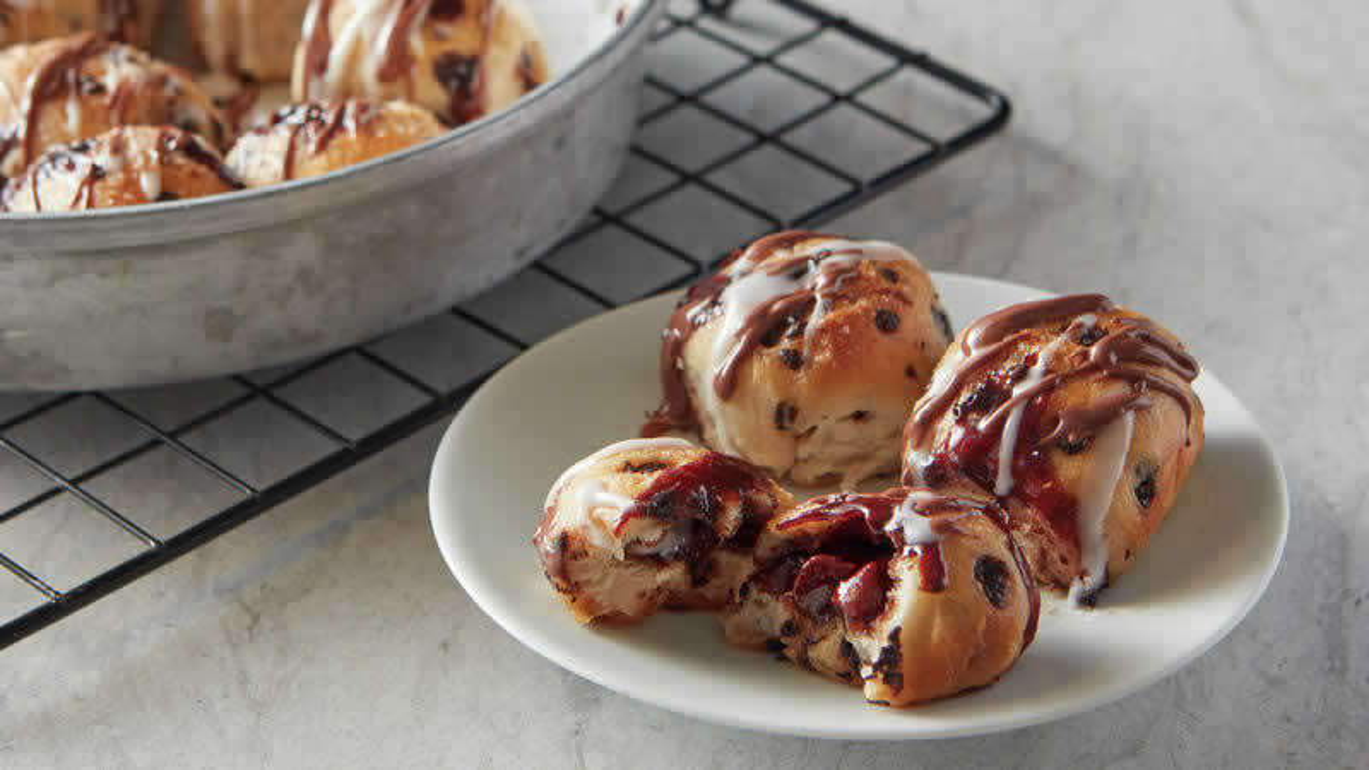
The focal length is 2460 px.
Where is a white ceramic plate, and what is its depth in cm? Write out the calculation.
Position in the image: (793, 698)
Opposite edges: (430, 500), (1251, 603)
Size in pixels = sqrt((1251 - 430)**2 + (603 - 500)**2) = 827 px
Physical size ~ 17.4 cm
Distance = focal length * physical size / size in pixels = 2460 * 17.4 / 827 = 51.8 cm
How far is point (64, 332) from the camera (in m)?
0.560
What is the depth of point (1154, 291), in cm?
68.8
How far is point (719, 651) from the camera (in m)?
0.504
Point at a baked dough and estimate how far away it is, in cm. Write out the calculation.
Position in the image: (892, 592)
Opposite edges: (741, 589), (1036, 596)
Size in pixels = sqrt((1036 - 741)**2 + (596 - 589)**2) = 295 px
Physical size ~ 5.8 cm
Distance = focal length * physical size / size in pixels = 2460 * 5.8 / 295 = 48.4 cm
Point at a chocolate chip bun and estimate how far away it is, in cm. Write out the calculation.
Position in the image: (1065, 432)
Opposite edges: (966, 329), (1157, 524)
Size in pixels = sqrt((1157 - 966)**2 + (524 - 329)**2) = 273 px
Physical size ~ 5.8 cm
Distance = focal length * physical size / size in pixels = 2460 * 5.8 / 273 = 52.3 cm
